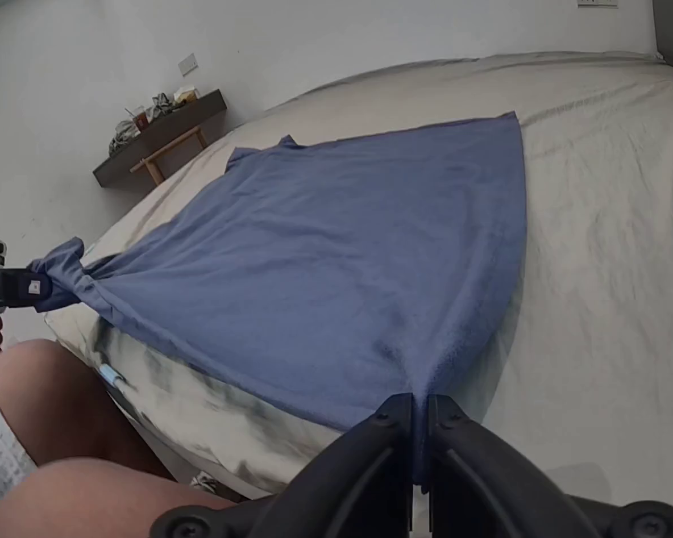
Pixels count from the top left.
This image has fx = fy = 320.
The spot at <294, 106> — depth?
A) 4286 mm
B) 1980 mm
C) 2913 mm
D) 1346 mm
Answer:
D
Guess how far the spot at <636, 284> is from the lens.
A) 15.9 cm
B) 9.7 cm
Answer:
A
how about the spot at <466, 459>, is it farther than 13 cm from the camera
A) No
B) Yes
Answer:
A
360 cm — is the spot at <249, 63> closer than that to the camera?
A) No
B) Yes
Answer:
B
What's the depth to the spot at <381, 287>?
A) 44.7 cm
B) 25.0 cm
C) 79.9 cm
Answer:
B
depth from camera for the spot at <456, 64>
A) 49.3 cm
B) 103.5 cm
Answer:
B
